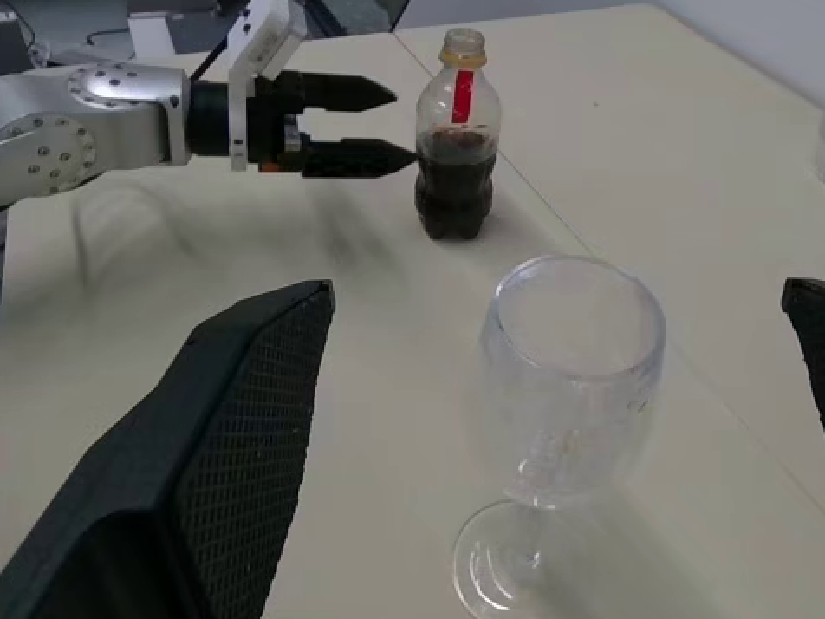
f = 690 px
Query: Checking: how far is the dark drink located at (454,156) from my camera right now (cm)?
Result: 46.8 cm
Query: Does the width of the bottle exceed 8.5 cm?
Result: no
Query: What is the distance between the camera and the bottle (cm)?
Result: 44.7 cm
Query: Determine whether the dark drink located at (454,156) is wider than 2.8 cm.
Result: yes
